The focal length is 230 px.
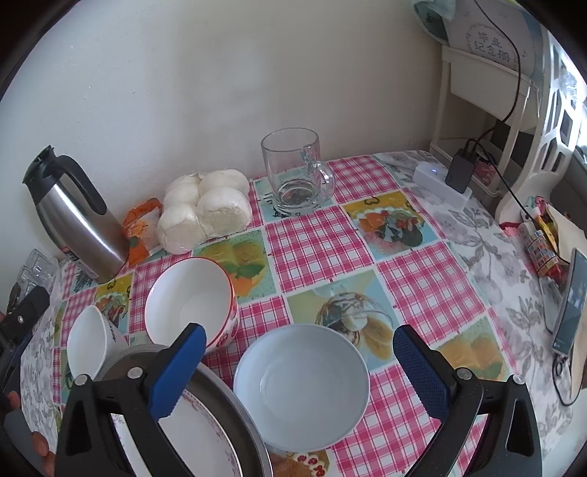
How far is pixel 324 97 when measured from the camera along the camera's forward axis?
35.7 cm

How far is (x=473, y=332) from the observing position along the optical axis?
0.680 ft

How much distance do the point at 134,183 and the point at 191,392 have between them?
1.421 feet

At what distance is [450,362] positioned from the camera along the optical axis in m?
0.195

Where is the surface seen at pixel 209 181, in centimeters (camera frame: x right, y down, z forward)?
(-13.5, -11.9, 31.3)

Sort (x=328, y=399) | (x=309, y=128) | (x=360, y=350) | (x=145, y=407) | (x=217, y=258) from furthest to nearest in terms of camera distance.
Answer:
1. (x=309, y=128)
2. (x=217, y=258)
3. (x=360, y=350)
4. (x=328, y=399)
5. (x=145, y=407)

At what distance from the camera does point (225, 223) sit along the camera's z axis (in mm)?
311

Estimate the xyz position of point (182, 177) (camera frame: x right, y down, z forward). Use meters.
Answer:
(-0.198, -0.140, 0.335)

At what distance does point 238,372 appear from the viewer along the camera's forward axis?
0.566ft

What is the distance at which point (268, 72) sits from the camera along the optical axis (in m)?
0.293

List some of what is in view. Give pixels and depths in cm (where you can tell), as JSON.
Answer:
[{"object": "white power strip", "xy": [440, 184], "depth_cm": 32.6}, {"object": "glass mug", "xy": [294, 173]}, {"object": "pale blue bowl", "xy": [301, 382], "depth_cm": 19.2}, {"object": "table", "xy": [422, 279], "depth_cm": 25.9}]

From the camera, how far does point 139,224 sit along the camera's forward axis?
32.6 cm

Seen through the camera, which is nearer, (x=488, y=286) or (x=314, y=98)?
(x=488, y=286)

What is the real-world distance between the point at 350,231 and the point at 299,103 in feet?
0.886

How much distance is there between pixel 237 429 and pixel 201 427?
0.057 m

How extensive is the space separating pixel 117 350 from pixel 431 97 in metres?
0.778

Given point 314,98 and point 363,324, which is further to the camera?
point 314,98

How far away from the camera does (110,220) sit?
1.010ft
